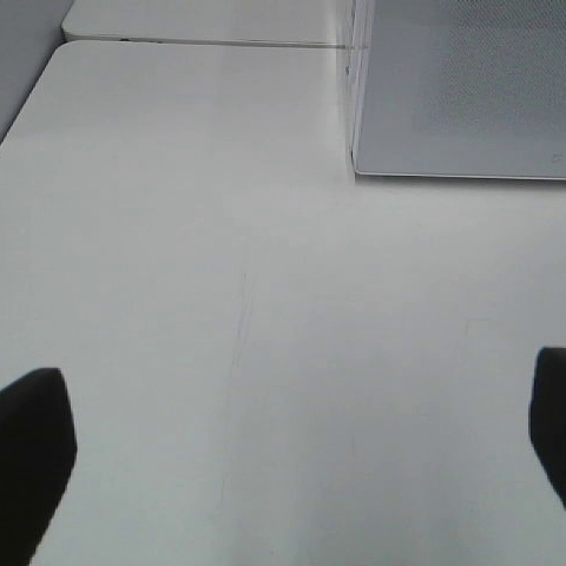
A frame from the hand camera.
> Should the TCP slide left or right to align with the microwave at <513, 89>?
right
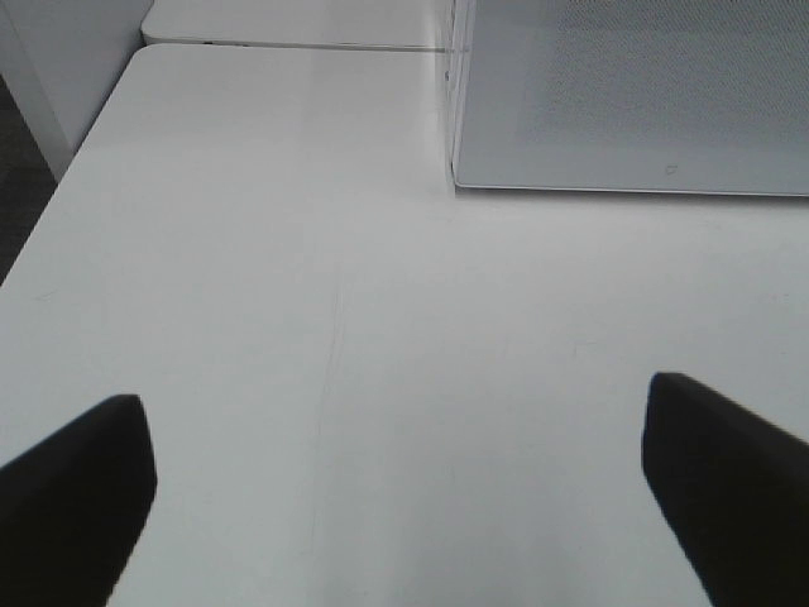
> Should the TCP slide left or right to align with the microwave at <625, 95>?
right
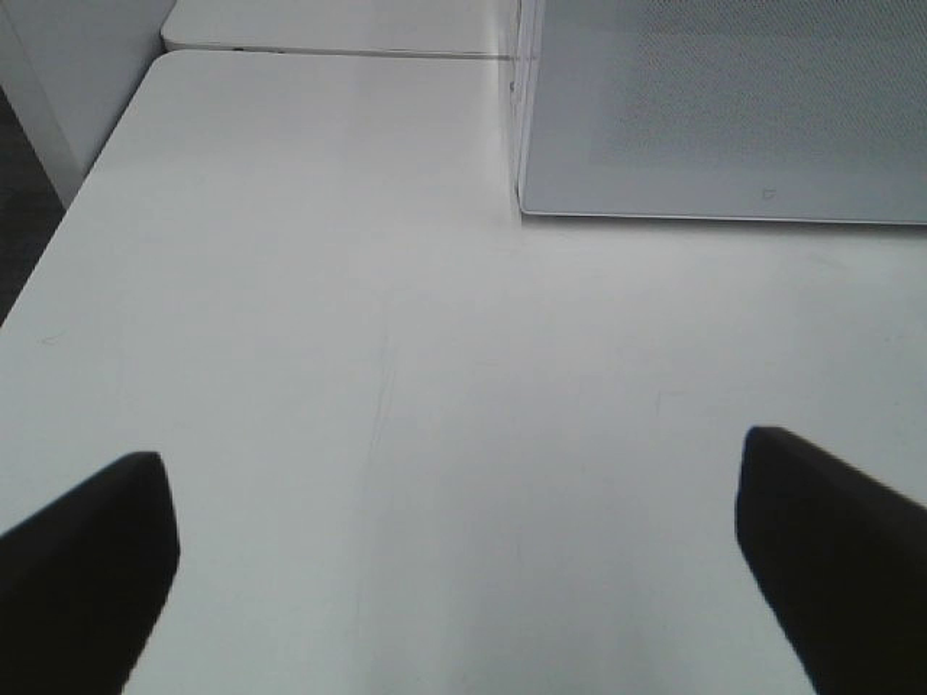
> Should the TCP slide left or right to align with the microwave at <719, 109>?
right
